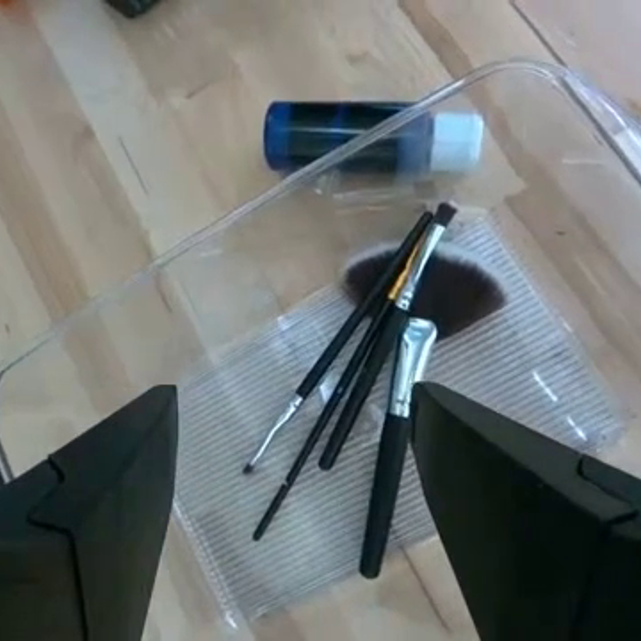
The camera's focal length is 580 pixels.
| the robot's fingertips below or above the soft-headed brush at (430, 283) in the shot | Below. |
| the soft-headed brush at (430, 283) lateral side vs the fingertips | Right. |
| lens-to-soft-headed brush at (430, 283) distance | 0.27 m. |
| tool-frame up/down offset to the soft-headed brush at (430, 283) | 0.02 m down. |
